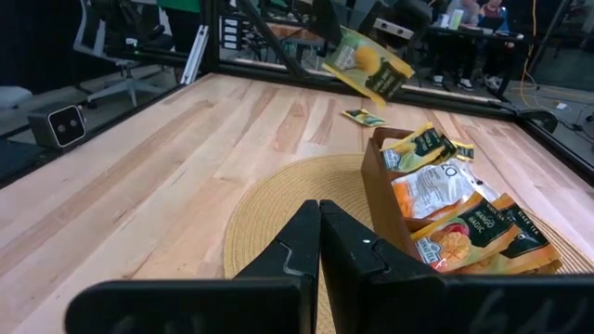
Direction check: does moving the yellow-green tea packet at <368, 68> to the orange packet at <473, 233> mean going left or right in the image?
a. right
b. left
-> a. right
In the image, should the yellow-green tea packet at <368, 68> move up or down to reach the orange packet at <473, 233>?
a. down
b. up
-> a. down
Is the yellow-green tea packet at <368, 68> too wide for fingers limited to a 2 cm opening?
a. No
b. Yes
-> b. Yes
